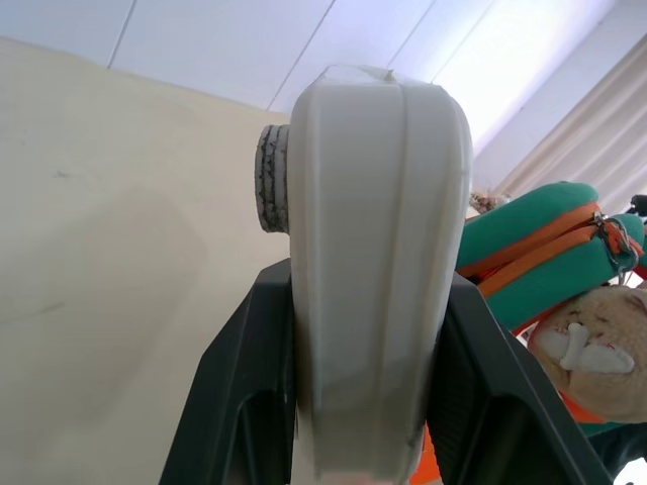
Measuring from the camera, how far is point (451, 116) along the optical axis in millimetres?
63

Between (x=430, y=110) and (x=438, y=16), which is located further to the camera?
(x=438, y=16)

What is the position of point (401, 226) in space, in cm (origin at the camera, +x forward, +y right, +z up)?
(6.3, 1.2, 0.3)

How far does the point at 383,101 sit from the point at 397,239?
2.2 cm

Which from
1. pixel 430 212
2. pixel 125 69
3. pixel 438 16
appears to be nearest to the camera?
pixel 430 212

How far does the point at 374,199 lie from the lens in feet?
0.20

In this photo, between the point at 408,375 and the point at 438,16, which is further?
the point at 438,16

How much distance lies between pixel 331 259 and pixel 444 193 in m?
0.02

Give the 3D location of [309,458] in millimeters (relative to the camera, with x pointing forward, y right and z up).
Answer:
(80, -3, -43)

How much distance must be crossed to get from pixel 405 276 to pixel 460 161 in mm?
20

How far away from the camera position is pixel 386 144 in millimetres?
62

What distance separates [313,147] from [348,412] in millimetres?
48

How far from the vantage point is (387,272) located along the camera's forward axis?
0.06 meters

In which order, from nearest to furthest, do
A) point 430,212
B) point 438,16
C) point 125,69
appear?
1. point 430,212
2. point 125,69
3. point 438,16

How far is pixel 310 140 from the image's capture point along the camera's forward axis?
0.06 metres

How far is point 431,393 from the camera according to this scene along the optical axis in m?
0.07

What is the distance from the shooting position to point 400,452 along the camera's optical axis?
7.8 centimetres

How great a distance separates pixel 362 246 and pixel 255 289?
23mm

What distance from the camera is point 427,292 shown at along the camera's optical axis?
0.06 m

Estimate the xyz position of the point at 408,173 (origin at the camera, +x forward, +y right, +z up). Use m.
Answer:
(0.062, 0.013, 0.011)

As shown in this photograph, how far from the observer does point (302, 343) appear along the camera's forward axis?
0.221 ft

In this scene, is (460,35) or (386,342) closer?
(386,342)
